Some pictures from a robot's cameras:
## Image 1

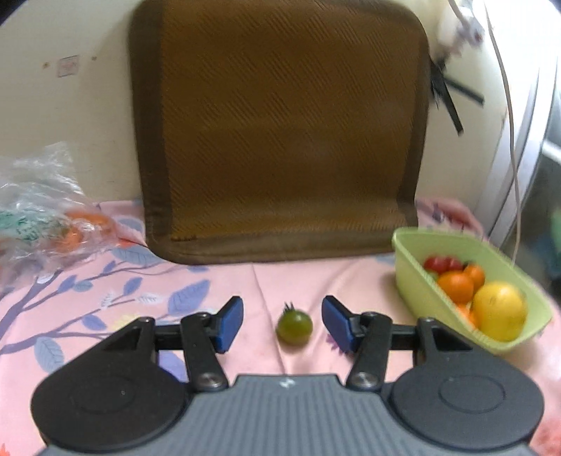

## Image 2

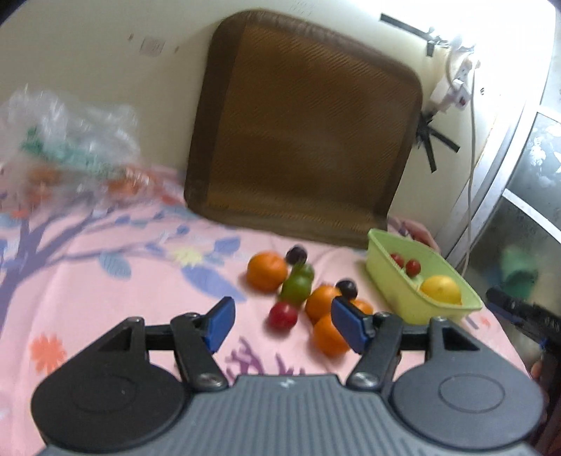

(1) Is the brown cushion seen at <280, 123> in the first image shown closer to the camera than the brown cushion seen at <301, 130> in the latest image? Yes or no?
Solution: Yes
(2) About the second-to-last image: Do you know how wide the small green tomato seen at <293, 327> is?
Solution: 1.0 inches
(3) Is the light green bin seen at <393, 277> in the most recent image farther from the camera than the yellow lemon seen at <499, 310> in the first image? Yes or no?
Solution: Yes
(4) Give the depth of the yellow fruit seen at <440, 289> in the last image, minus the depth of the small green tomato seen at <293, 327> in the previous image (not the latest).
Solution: 4.6 inches
